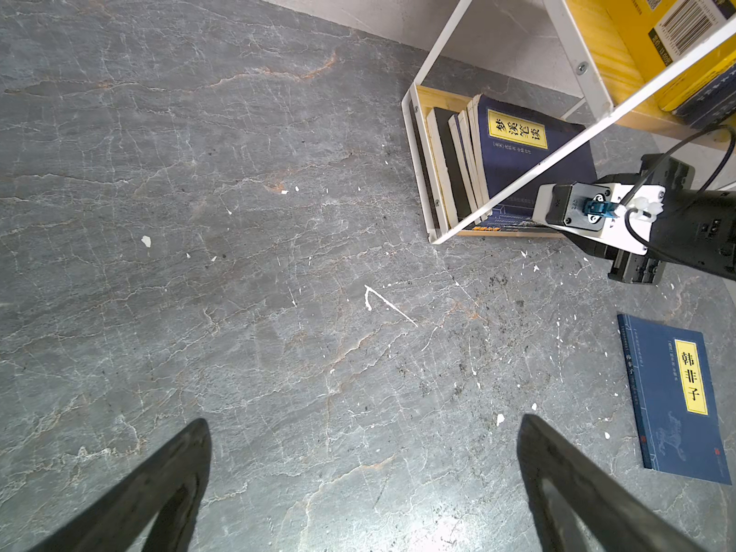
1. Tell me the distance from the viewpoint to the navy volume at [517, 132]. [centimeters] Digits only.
35.6
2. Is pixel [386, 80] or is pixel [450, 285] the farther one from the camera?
pixel [386, 80]
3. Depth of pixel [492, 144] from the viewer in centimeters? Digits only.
33.7
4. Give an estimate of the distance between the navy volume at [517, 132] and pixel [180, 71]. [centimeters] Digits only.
37.9
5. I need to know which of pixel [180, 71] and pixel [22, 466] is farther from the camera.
pixel [180, 71]
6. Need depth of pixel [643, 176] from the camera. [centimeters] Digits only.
24.0
